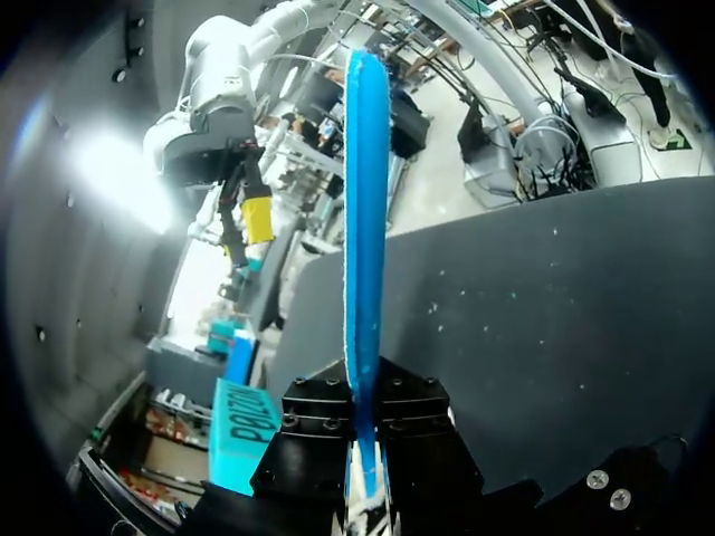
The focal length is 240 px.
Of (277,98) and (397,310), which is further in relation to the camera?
(277,98)

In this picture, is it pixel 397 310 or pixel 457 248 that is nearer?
pixel 457 248

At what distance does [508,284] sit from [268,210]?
0.211 metres

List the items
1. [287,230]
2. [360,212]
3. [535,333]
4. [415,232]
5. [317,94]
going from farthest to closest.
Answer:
[317,94] → [287,230] → [415,232] → [535,333] → [360,212]

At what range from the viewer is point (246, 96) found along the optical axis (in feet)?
0.666

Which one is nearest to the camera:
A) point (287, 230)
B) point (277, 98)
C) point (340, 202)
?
point (287, 230)

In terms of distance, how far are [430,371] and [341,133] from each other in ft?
7.585

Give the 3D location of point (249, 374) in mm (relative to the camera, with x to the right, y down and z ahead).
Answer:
(-694, 606, 1219)

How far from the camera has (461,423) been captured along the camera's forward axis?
15.3 cm

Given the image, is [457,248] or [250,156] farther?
[457,248]

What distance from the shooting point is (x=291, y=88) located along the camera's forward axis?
4014 millimetres

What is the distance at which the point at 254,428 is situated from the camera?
0.355m

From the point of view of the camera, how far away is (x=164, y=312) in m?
3.595

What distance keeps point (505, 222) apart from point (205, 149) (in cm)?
30.2

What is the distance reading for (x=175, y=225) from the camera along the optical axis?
3605mm

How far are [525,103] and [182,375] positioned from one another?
7.836 ft

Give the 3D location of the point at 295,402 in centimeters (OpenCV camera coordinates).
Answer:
(-2.3, 4.3, 6.8)

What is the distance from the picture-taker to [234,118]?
195 mm

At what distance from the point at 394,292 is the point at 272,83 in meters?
5.458

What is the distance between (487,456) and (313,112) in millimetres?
2456

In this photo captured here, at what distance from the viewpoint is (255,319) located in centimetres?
135.7

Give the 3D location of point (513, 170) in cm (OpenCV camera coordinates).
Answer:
(58.2, -40.8, 72.4)

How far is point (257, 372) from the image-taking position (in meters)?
1.210
